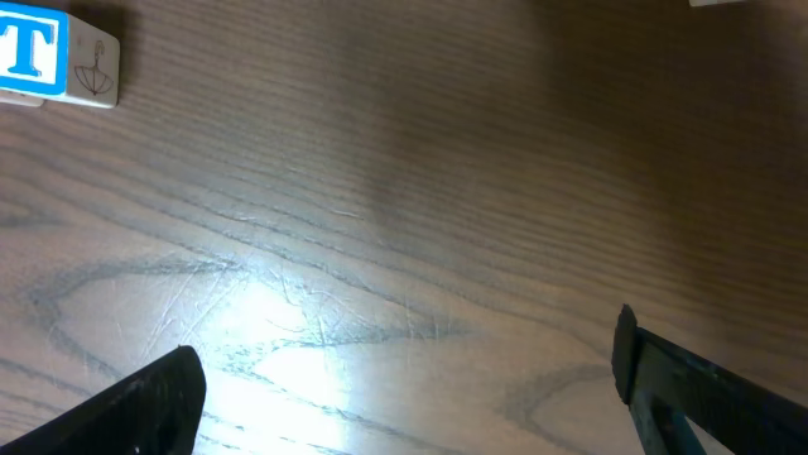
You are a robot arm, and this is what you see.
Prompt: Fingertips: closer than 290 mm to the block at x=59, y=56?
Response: Yes

